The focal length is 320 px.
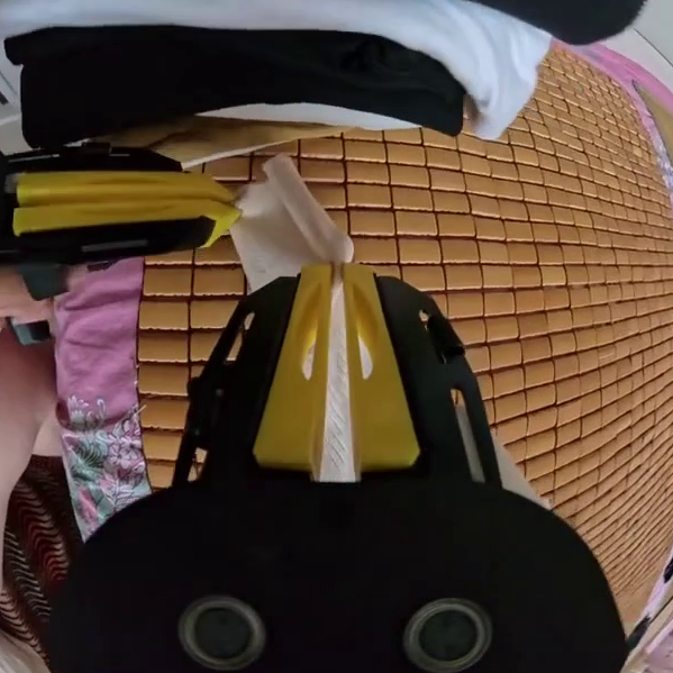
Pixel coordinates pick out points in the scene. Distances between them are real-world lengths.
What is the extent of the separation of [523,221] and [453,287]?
0.379 feet

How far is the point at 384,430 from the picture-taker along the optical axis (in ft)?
0.227

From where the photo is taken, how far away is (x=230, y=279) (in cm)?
20.7

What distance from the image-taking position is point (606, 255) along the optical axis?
29.2cm

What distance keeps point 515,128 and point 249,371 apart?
1.266ft

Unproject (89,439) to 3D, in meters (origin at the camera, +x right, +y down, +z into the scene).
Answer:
(-0.181, 0.086, 0.191)

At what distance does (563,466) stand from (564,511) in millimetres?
56

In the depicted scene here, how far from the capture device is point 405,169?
238 millimetres

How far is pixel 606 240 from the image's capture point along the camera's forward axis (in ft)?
0.965

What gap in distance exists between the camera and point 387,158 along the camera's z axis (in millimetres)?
236

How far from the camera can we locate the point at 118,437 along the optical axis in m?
0.193

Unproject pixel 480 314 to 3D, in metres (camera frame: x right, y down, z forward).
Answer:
(0.118, -0.015, 0.244)

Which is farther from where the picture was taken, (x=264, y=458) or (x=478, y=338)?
(x=478, y=338)

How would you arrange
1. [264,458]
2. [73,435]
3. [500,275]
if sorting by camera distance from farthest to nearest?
[500,275], [73,435], [264,458]

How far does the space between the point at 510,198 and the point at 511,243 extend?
0.051 metres

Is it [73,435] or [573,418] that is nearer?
[73,435]

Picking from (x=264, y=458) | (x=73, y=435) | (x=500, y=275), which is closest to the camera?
(x=264, y=458)

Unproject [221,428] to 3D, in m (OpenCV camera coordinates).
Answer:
(-0.025, 0.021, 0.068)

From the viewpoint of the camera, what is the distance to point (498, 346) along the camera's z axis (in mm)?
247

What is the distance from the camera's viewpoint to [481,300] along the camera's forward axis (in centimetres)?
24.5

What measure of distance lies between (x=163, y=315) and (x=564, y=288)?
35.8 centimetres

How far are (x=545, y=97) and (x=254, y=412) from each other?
51.5cm

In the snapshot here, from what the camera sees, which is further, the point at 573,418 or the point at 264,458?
the point at 573,418
